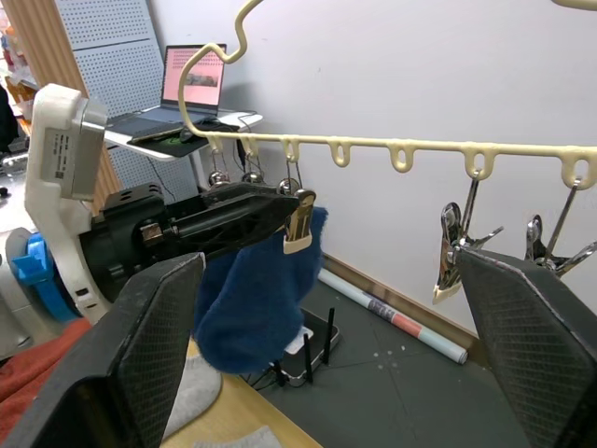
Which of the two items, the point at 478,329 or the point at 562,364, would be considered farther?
the point at 478,329

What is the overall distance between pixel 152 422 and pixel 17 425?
2.3cm

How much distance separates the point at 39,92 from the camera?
0.464 feet

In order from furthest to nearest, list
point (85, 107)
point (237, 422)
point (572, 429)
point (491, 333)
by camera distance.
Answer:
point (237, 422) → point (85, 107) → point (491, 333) → point (572, 429)

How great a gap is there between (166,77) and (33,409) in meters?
1.48

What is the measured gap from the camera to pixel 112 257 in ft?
0.55

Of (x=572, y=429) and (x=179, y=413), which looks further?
(x=179, y=413)

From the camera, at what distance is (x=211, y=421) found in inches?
14.57

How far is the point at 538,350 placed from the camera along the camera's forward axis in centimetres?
6.9

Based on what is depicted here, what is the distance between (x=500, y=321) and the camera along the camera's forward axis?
82mm

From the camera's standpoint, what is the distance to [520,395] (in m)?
0.07

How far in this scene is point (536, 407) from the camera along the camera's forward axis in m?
0.07

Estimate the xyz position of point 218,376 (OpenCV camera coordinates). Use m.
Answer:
(-0.089, 0.175, 0.405)

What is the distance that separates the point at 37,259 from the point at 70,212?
0.097 ft

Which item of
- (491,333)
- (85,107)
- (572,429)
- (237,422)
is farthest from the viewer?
(237,422)

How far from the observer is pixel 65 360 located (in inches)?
2.37

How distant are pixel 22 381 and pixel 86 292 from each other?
347mm

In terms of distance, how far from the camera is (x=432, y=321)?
1176 mm

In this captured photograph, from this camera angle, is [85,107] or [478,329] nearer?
[478,329]

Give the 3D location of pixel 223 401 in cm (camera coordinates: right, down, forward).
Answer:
(-8.0, 19.5, 38.7)

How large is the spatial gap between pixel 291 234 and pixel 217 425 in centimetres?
26.1

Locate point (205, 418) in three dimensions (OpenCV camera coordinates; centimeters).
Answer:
(-9.6, 20.5, 37.4)
